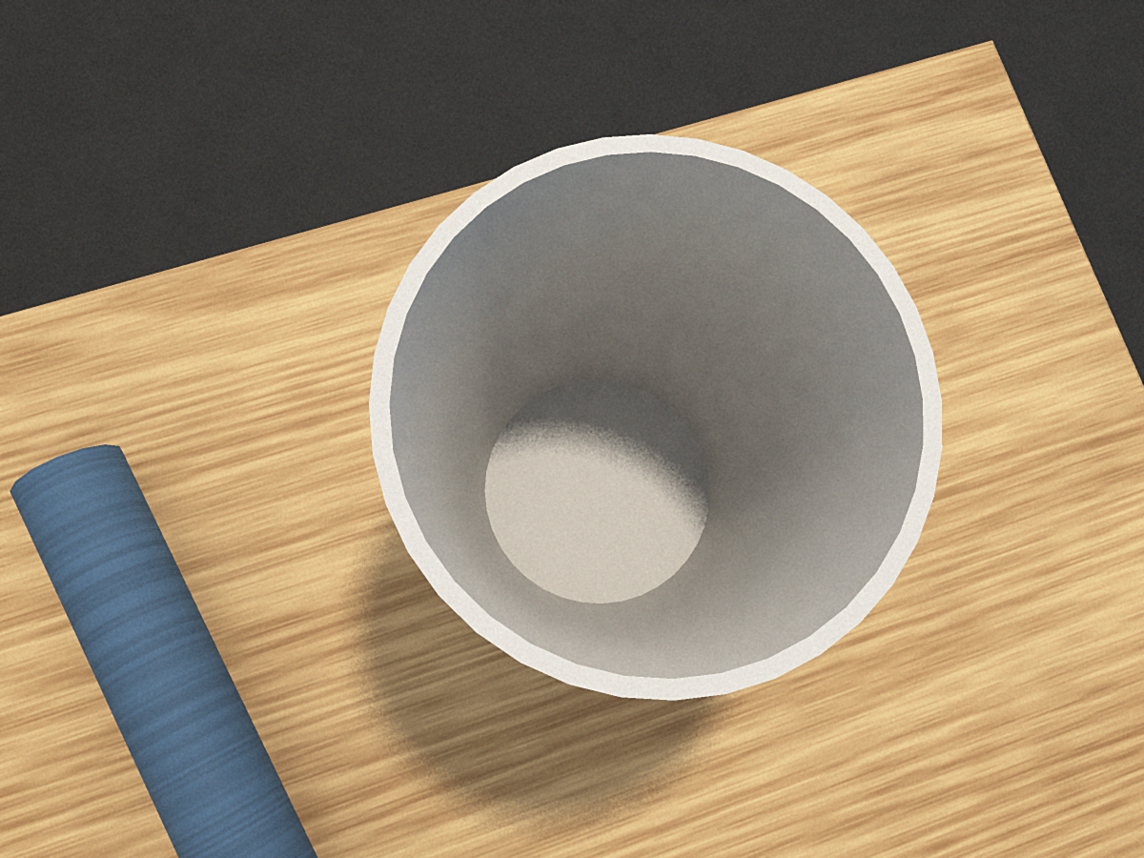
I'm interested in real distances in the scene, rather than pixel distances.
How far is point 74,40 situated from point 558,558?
1.28 m

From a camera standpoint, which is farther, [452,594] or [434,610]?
[434,610]

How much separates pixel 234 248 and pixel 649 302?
1.10 metres

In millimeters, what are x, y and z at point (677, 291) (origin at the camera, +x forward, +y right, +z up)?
(206, 21, 28)

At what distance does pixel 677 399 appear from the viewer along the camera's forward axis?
250 millimetres

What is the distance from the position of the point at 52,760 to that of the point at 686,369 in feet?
0.56

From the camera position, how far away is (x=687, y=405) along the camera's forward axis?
24.8 centimetres

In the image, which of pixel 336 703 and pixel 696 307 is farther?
pixel 336 703

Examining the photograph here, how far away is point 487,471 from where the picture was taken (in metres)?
0.25

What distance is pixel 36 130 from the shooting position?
48.17 inches

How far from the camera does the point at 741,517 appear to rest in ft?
0.75

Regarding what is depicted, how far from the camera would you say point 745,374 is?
0.707 ft

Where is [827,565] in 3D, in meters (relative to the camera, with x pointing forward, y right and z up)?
(0.170, 0.043, -0.023)

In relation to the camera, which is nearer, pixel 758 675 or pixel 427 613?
pixel 758 675

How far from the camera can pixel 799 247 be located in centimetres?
17.3

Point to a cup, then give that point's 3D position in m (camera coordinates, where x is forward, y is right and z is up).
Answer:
(656,417), at (0.256, 0.021, 0.003)

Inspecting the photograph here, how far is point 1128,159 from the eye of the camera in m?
1.32

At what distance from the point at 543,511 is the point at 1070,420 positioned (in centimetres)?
14.1
